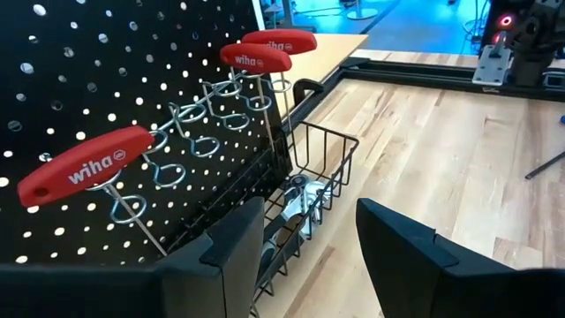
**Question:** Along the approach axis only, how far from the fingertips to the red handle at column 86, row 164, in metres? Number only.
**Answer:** 0.062

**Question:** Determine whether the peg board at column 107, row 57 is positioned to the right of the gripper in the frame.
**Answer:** no

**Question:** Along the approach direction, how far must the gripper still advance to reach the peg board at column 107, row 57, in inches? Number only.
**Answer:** 5.0

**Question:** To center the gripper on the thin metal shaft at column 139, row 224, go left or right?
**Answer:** left

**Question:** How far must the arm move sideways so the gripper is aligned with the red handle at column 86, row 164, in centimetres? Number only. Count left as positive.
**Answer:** 13.0

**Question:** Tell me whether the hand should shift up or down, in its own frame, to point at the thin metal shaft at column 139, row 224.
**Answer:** down

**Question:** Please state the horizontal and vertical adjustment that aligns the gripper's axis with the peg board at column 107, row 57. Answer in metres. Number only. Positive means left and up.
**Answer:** 0.143, 0.056

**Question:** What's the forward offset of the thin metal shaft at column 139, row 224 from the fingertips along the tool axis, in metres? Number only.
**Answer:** 0.129

